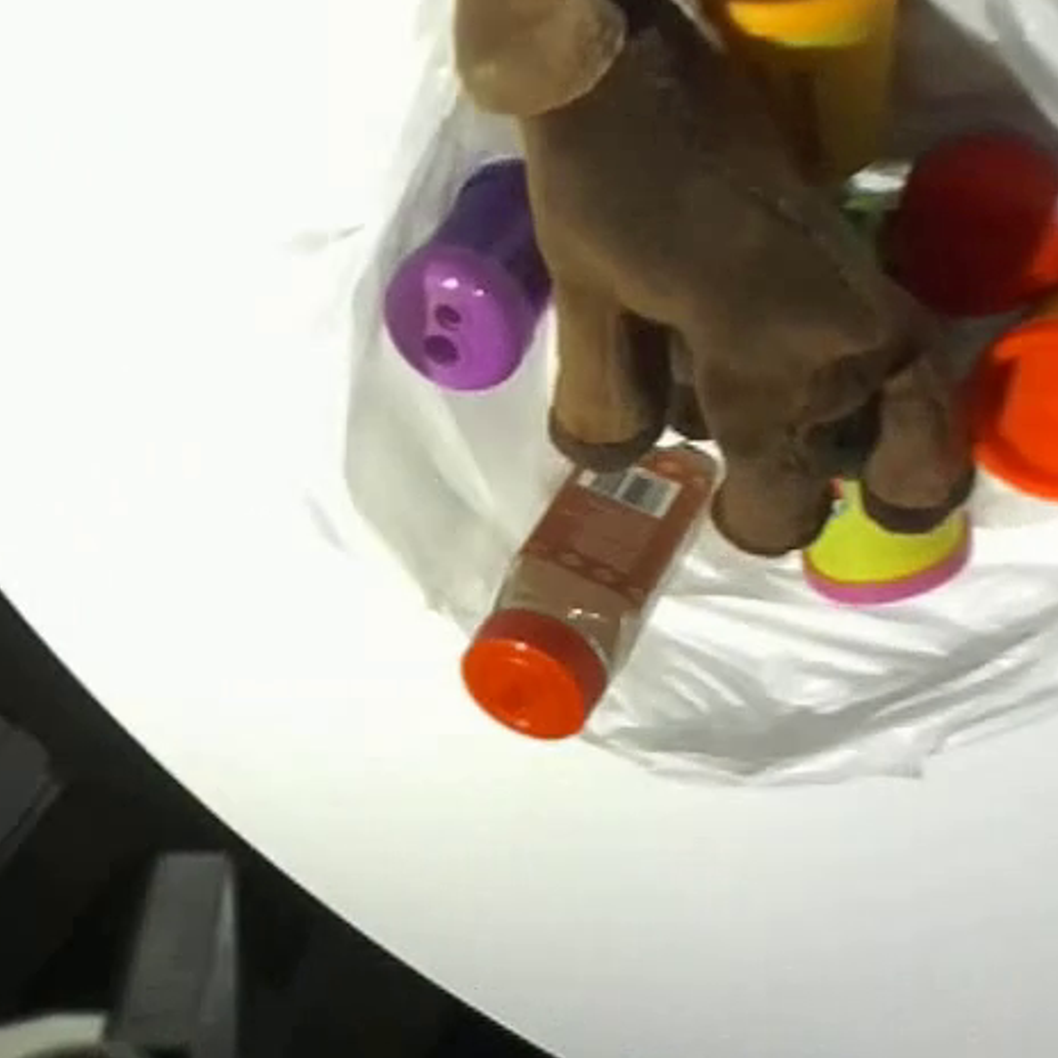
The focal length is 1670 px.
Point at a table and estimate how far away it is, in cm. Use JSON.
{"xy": [956, 888], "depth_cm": 67.1}
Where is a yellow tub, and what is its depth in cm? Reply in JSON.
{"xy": [826, 64], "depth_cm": 38.6}
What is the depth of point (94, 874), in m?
2.72
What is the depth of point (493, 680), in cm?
51.8
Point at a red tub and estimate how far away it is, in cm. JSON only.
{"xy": [981, 224], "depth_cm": 40.4}
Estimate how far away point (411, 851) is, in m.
0.86
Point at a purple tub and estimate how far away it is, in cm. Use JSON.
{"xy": [468, 297], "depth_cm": 47.2}
